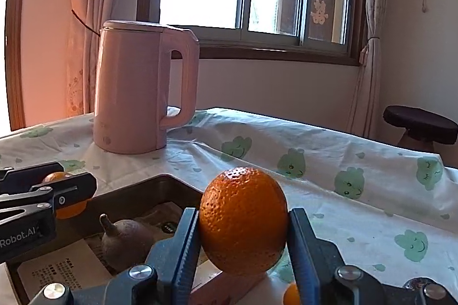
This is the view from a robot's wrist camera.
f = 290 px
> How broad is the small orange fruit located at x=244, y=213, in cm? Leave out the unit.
3.4
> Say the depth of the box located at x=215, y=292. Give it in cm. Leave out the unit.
18.3
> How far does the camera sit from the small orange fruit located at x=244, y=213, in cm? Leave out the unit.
10.5
